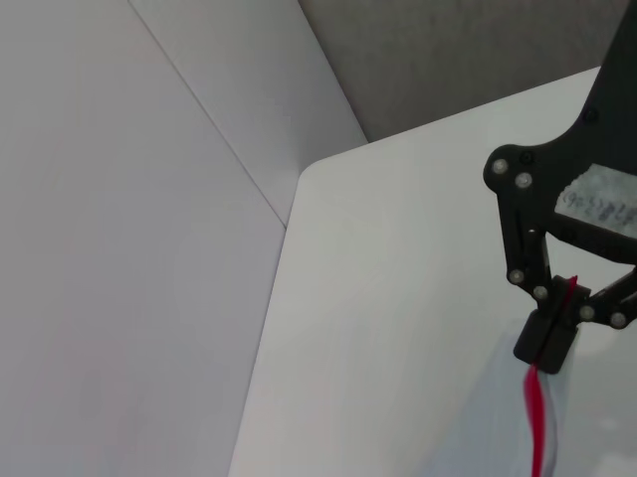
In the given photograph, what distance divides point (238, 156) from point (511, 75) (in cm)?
20.0

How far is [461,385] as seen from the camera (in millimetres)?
216

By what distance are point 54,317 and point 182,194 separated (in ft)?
0.26

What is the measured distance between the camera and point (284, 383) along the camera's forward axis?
0.26m

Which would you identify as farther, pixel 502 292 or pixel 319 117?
pixel 319 117

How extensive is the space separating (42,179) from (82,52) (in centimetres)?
5.3

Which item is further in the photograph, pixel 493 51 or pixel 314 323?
pixel 493 51

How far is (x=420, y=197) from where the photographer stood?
0.963 ft

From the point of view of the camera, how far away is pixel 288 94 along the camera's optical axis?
35.4 cm

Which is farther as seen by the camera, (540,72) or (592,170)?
(540,72)

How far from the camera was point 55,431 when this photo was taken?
0.18 metres

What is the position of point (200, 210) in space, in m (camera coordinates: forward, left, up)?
(0.258, 0.047, 0.013)

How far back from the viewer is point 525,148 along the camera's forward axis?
123mm

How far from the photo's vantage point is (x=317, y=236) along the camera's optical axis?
0.31 m

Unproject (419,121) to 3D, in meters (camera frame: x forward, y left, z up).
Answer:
(0.433, -0.077, 0.086)

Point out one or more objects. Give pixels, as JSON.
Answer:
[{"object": "red strip", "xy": [537, 418]}]

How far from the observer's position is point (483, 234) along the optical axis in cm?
25.7

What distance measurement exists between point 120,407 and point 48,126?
0.10 meters
